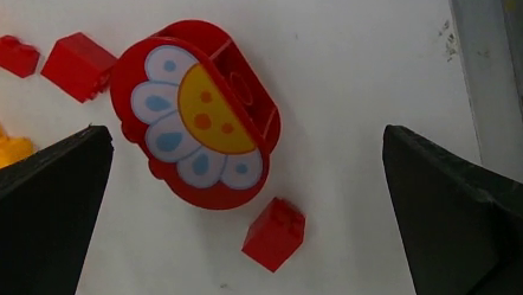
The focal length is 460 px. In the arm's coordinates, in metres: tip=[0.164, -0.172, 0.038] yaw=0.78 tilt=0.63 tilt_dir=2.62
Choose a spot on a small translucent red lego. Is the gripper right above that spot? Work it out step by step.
Small translucent red lego: pixel (12, 55)
Where the gripper would land: (243, 136)
Gap right in the picture: about -0.095 m
Gap up in the picture: about 0.019 m
Picture right, in the arm's axes = (cos(yaw), sin(yaw)) = (cos(0.78), sin(0.78)) = (0.711, 0.703)
Picture up, in the arm's axes = (-sin(yaw), cos(yaw)) = (-0.703, 0.711)
Move = gap right * picture right + gap up * picture up = -0.095 * (0.711, 0.703) + 0.019 * (-0.703, 0.711) = (-0.081, -0.053) m
Goal = tip + move = (0.164, -0.172) + (-0.081, -0.053) = (0.083, -0.225) m
Distance to move = sqrt((-0.081)^2 + (-0.053)^2) = 0.097 m
Lined up (within 0.02 m)? 0.097 >= 0.02, so no
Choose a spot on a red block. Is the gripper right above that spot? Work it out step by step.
Red block: pixel (277, 232)
Where the gripper would land: (243, 136)
Gap right in the picture: about 0.008 m
Gap up in the picture: about -0.045 m
Picture right, in the arm's axes = (cos(yaw), sin(yaw)) = (cos(0.78), sin(0.78)) = (0.711, 0.703)
Picture up, in the arm's axes = (-sin(yaw), cos(yaw)) = (-0.703, 0.711)
Move = gap right * picture right + gap up * picture up = 0.008 * (0.711, 0.703) + (-0.045) * (-0.703, 0.711) = (0.037, -0.026) m
Goal = tip + move = (0.164, -0.172) + (0.037, -0.026) = (0.201, -0.198) m
Distance to move = sqrt(0.037^2 + (-0.026)^2) = 0.045 m
Lined up (within 0.02 m)? 0.045 >= 0.02, so no
